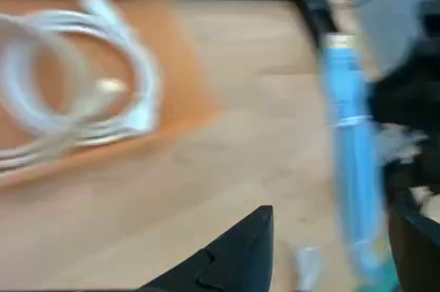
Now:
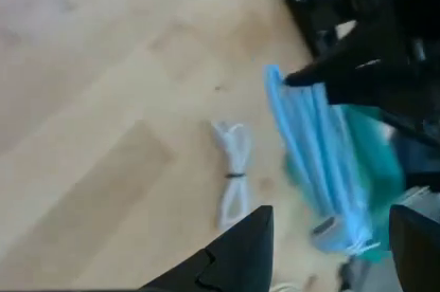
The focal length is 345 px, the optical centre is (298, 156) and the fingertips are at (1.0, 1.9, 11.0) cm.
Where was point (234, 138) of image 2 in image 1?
[306, 258]
